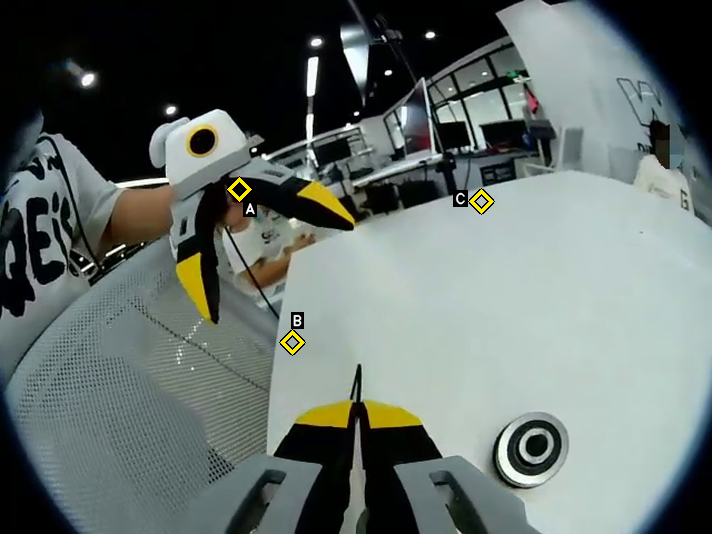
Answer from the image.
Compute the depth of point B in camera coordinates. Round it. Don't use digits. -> Nine inches
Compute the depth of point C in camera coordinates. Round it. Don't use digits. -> Eighteen inches
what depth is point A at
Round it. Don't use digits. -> Seven inches
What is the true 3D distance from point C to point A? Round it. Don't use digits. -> Nineteen inches
